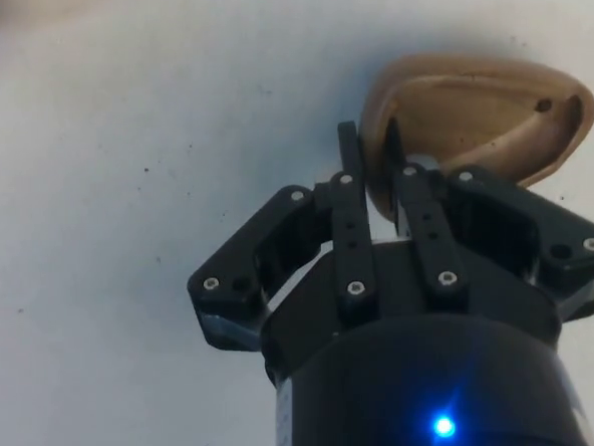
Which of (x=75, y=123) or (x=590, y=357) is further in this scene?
(x=590, y=357)

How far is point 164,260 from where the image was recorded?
14.98 inches

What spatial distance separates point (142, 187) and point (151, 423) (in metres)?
0.268

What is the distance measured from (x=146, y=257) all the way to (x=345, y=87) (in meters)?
0.169

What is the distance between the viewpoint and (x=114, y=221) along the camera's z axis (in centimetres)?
35.8

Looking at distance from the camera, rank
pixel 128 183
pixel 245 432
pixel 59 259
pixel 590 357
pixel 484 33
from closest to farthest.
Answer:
pixel 484 33, pixel 128 183, pixel 59 259, pixel 590 357, pixel 245 432

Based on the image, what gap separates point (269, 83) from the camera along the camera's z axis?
0.292 metres

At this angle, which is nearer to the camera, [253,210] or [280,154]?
[280,154]

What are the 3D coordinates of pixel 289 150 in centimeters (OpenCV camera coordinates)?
(-0.4, -3.8, 31.8)

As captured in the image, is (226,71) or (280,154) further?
(280,154)

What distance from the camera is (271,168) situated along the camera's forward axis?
326 mm

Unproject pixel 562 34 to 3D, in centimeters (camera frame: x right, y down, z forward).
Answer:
(11.6, -8.2, 27.1)

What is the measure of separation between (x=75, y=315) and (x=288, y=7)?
26.7 centimetres

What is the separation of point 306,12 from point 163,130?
0.096 meters

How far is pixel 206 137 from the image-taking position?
0.314 metres

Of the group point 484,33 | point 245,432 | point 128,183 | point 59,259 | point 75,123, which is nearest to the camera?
point 484,33

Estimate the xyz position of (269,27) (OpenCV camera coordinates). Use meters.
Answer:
(-0.012, -0.086, 0.272)

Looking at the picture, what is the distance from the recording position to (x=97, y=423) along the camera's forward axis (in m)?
0.524

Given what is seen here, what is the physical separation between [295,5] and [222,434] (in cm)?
39.0

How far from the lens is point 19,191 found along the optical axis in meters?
0.344

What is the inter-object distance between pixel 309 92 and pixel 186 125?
0.214ft

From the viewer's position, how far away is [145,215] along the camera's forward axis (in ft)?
1.161

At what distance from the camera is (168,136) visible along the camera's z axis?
0.315m
